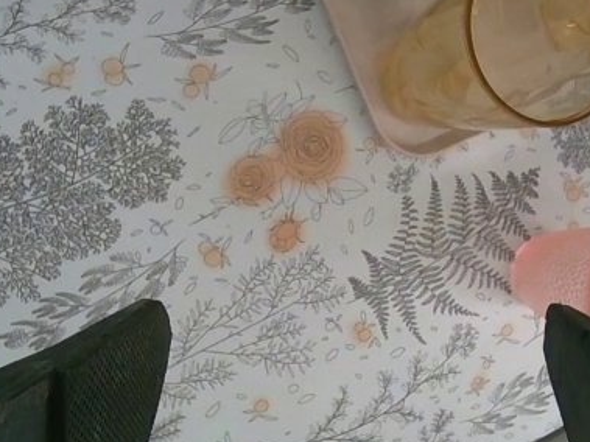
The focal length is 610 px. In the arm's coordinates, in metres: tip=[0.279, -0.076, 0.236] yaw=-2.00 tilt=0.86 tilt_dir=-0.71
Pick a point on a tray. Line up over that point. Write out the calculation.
Tray: at (371, 17)
Spot straight below the gripper: (242, 249)
Error right in the image ~ 0.080 m
Error up in the image ~ 0.143 m
Image right, in the arm's axes = (cos(yaw), sin(yaw)) = (cos(-2.00), sin(-2.00)) = (-0.416, -0.909)
Image up, in the arm's axes = (-sin(yaw), cos(yaw)) = (0.909, -0.416)
Move = error right * image right + error up * image up = 0.080 * (-0.416, -0.909) + 0.143 * (0.909, -0.416) = (0.097, -0.132) m
Goal = tip + move = (0.279, -0.076) + (0.097, -0.132) = (0.376, -0.208) m
Distance to move = sqrt(0.097**2 + (-0.132)**2) = 0.164 m
Already lined up (within 0.02 m)? 0.164 >= 0.02, so no
